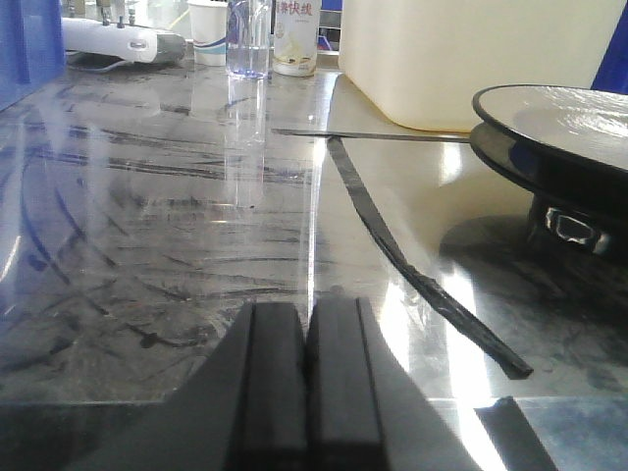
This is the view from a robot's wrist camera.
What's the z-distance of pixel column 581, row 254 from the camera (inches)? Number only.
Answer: 12.1
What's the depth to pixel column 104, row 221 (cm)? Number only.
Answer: 28.9
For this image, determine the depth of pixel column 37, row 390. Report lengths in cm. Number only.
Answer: 17.7
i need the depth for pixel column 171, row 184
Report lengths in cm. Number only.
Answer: 34.4
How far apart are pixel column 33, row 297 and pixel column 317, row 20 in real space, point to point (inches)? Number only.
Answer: 23.0
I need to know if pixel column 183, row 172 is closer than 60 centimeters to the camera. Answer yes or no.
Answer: yes
